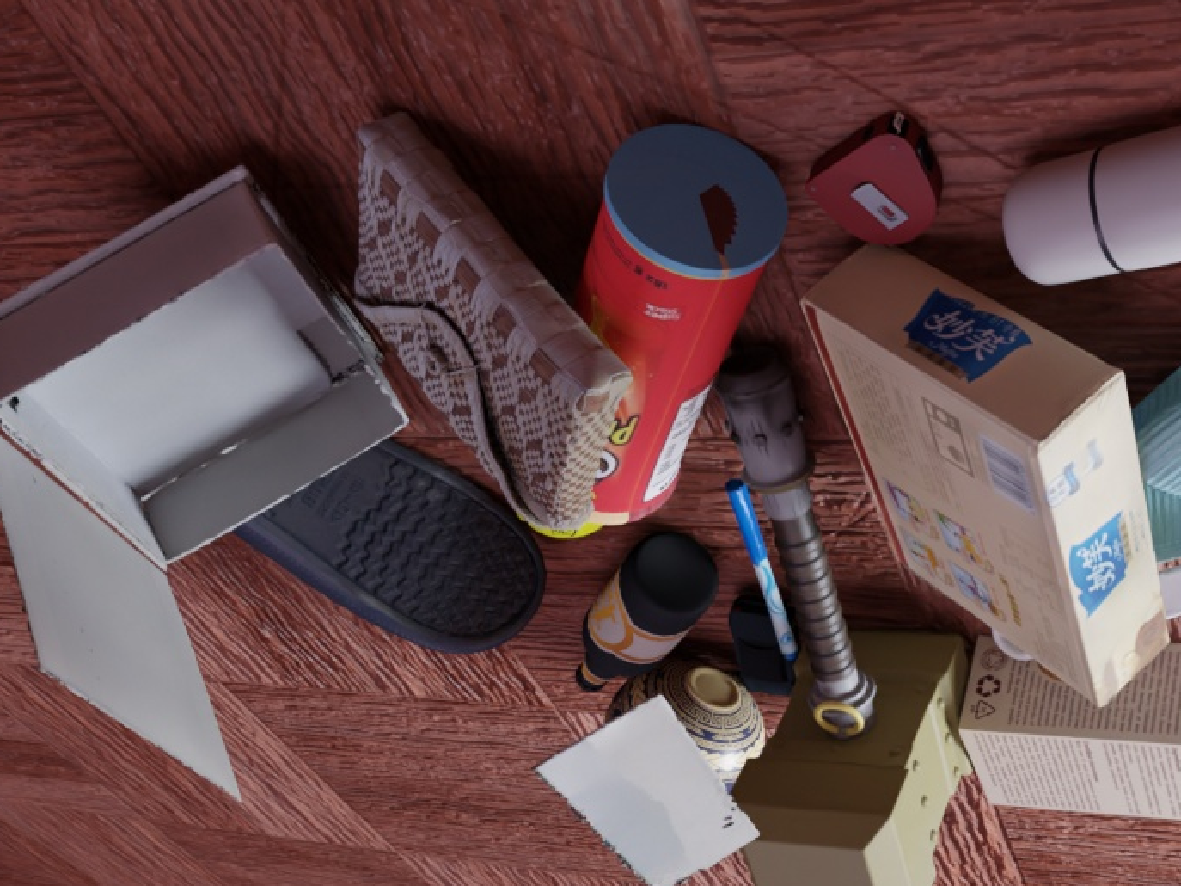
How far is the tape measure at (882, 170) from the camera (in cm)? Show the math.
Edges: (816, 204), (924, 128)
Physical span ≈ 5.8 cm
Span in pixels = √((924 - 816)² + (204 - 128)²) = 132 px
Focal length ≈ 1580 px
Depth = focal length × physical span / span in pixels = 1580 × 5.8 / 132 = 69.4 cm
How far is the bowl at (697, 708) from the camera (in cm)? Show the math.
Edges: (631, 678), (757, 757)
Physical span ≈ 10.2 cm
Span in pixels = √((757 - 631)² + (757 - 678)²) = 149 px
Depth = focal length × physical span / span in pixels = 1580 × 10.2 / 149 = 108.2 cm
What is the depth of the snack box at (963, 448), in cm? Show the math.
Edges: (921, 260), (1091, 703)
Physical span ≈ 22.5 cm
Span in pixels = √((1091 - 921)² + (703 - 260)²) = 474 px
Depth = focal length × physical span / span in pixels = 1580 × 22.5 / 474 = 75.0 cm
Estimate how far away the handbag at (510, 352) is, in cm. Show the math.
Edges: (357, 136), (603, 452)
Physical span ≈ 19.1 cm
Span in pixels = √((603 - 357)² + (452 - 136)²) = 400 px
Depth = focal length × physical span / span in pixels = 1580 × 19.1 / 400 = 75.4 cm
